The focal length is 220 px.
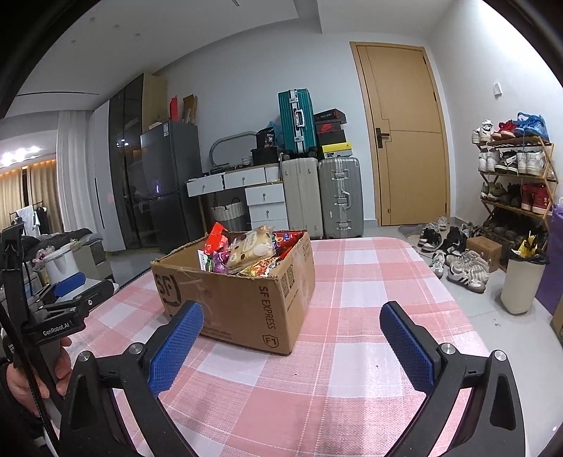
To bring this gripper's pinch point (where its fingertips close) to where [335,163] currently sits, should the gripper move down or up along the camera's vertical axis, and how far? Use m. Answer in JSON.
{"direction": "up", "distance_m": 0.767}

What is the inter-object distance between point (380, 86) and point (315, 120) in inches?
43.56

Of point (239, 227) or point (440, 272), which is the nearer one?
point (440, 272)

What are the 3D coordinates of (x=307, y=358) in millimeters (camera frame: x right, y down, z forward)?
(18, 129, 219)

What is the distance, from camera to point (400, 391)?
0.488 feet

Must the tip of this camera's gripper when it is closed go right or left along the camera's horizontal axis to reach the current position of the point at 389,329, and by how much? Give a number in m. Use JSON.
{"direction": "right", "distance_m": 0.046}

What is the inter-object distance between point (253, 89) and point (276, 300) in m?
2.731

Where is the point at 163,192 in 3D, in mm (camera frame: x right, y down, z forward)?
(-1487, -602, 2166)

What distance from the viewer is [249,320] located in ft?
0.706

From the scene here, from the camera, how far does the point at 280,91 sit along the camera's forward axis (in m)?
2.076

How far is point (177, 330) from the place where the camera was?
7.5cm

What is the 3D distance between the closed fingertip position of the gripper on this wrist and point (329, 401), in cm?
11.6

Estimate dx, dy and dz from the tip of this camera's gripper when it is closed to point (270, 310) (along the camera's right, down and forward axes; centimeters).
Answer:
(-2.1, 2.9, 7.5)

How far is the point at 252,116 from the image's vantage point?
2217 mm

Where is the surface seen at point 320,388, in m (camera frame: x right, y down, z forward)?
(0.028, 0.141, 0.175)

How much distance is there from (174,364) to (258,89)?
2.795 meters

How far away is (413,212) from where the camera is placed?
2.455m

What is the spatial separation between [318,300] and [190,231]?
2.334 metres

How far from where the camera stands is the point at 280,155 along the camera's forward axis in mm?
1890

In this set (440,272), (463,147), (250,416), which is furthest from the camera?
(463,147)

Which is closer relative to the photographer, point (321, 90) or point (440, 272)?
point (440, 272)

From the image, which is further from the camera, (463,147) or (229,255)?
(463,147)

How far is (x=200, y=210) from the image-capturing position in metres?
2.362

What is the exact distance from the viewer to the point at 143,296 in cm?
39.2

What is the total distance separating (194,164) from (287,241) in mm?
2534

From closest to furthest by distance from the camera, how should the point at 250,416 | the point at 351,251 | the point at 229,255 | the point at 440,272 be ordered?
1. the point at 250,416
2. the point at 229,255
3. the point at 351,251
4. the point at 440,272

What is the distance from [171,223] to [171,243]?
0.862 feet
